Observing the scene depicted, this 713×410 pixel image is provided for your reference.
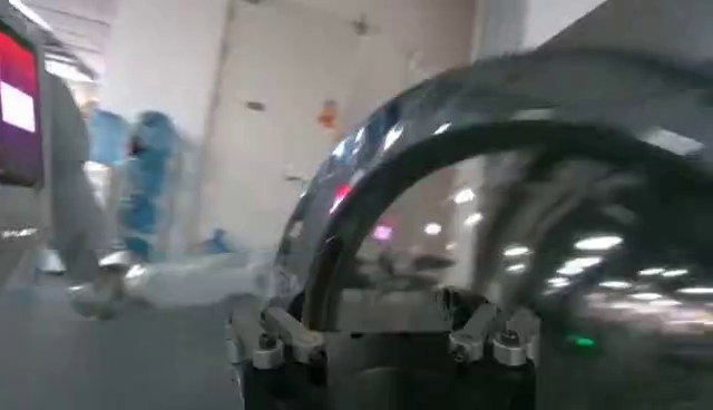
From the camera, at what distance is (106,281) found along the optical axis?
21.83 inches

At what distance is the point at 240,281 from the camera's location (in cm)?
54.0
